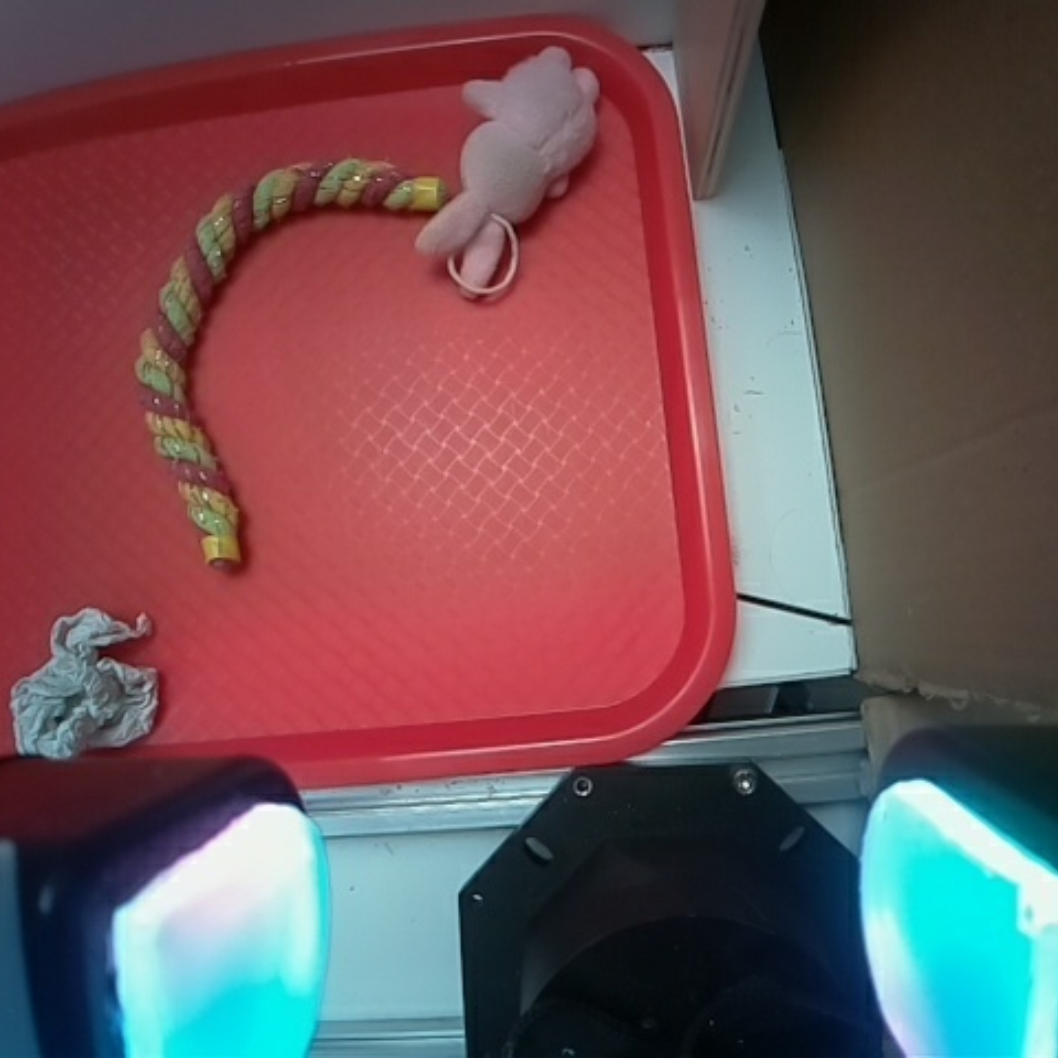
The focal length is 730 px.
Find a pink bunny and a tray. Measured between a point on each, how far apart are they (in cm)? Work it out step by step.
Pink bunny: pixel (510, 144), depth ≈ 28.4 cm
Tray: pixel (560, 598), depth ≈ 29.5 cm
Gap in the image plane ≈ 18.2 cm
Depth gap = 29.5 − 28.4 = 1.1 cm
Distance = √(gap in the image plane² + depth gap²) = √(18.2² + 1.1²) = 18.2 cm
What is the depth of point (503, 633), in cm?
29.5
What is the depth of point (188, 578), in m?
0.300
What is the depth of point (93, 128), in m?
0.316
